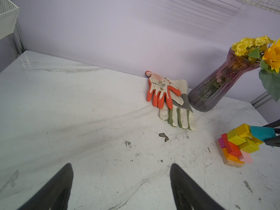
end effector lateral offset to the teal block at <262, 132>	Right 14.2 in.
the teal block at <262, 132> distance from viewpoint	11.9 in.
